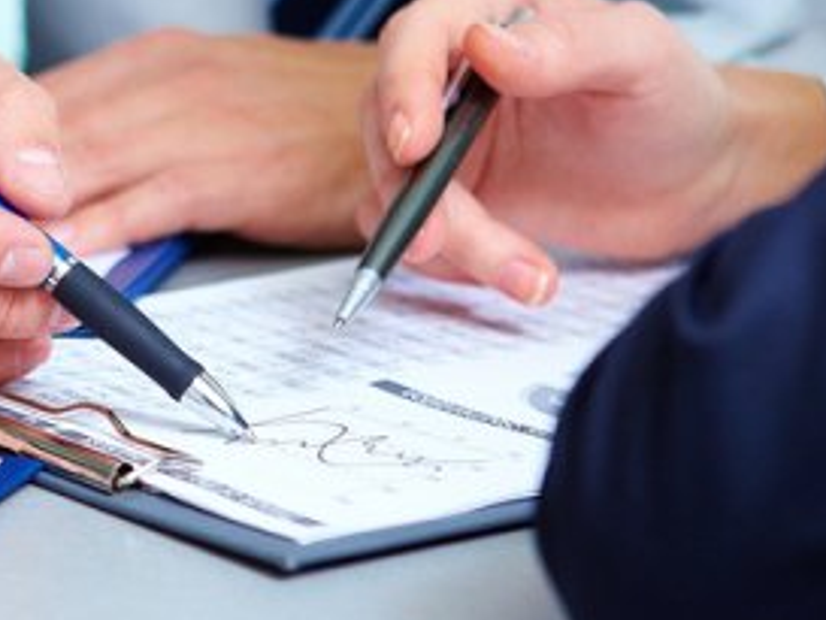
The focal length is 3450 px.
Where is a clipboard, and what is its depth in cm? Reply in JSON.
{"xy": [125, 458], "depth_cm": 96.9}
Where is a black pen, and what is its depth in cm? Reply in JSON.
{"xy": [62, 273], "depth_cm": 100.7}
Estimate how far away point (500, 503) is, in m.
0.937
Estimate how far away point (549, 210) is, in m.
1.170
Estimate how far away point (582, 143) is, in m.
1.145
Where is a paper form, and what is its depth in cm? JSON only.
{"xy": [358, 394], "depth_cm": 102.3}
